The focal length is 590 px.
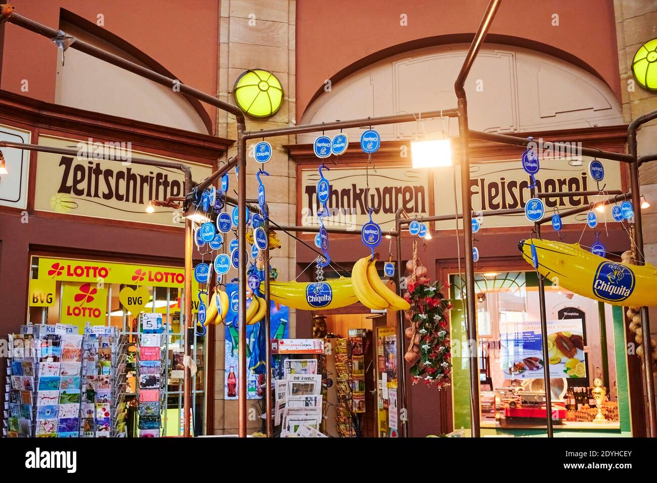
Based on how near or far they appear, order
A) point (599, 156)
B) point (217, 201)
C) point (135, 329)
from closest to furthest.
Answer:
1. point (599, 156)
2. point (217, 201)
3. point (135, 329)

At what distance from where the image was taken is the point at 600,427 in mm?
9547

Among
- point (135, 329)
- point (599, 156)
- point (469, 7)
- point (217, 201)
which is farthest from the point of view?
point (469, 7)

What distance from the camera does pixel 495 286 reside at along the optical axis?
9883 mm

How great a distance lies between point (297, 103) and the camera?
33.3 ft

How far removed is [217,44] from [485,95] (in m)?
4.65

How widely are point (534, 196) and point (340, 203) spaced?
393 centimetres

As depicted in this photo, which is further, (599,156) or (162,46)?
(162,46)

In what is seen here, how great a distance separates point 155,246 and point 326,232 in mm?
3542

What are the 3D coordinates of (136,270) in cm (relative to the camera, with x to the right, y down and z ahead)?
(-281, 43, 865)

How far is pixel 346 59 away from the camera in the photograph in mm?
10328

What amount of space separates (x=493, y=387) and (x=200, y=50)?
7531 millimetres

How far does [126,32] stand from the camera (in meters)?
9.25

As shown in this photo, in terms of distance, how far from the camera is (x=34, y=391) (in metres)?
7.04

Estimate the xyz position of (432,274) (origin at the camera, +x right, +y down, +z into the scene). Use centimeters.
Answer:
(168, 53, 960)

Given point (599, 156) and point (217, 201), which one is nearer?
point (599, 156)

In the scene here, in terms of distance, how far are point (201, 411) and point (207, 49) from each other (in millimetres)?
5865

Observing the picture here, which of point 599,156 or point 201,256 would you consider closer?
point 599,156

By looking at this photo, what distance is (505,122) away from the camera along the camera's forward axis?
10.1 metres

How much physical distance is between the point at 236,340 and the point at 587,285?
5638mm

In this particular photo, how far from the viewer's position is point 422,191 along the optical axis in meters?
9.92

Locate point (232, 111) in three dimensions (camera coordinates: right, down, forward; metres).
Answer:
(-0.69, -0.94, 4.28)

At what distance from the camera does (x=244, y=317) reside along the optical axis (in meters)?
4.03
